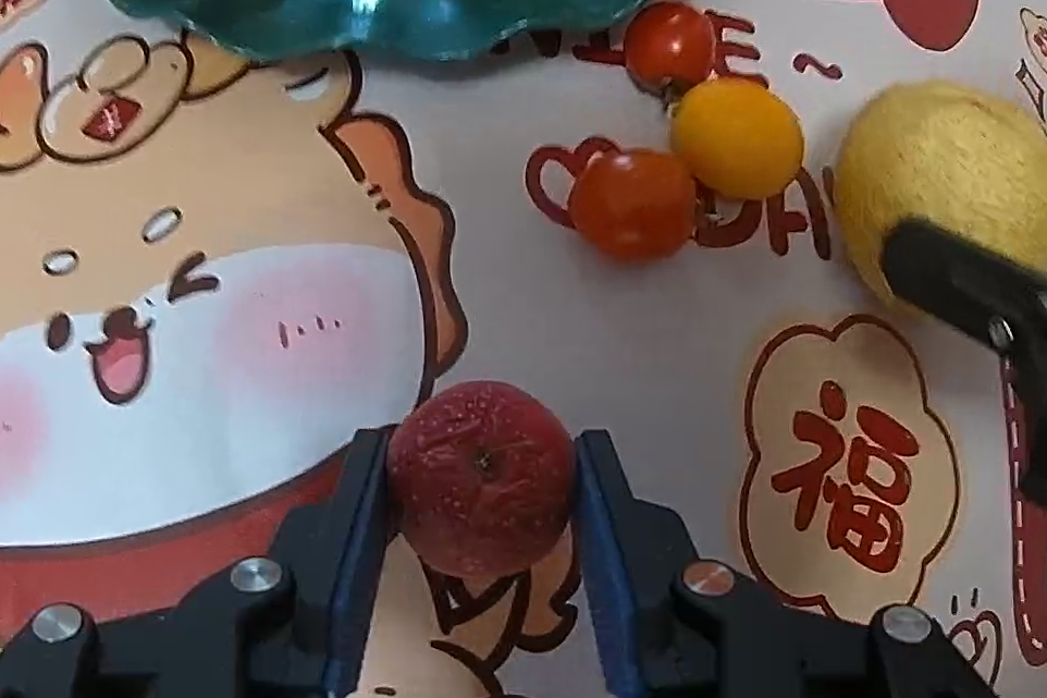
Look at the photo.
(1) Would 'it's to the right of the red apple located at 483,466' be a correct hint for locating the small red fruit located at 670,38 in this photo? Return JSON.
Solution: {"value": "yes"}
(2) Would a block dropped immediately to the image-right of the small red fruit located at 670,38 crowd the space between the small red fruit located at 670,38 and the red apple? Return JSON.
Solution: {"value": "no"}
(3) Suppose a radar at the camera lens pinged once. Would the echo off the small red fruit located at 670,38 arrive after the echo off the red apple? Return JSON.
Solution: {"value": "yes"}
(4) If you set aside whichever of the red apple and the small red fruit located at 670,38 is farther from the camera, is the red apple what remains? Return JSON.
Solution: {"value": "yes"}
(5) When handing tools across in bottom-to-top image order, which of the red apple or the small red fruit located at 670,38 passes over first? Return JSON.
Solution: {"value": "the red apple"}
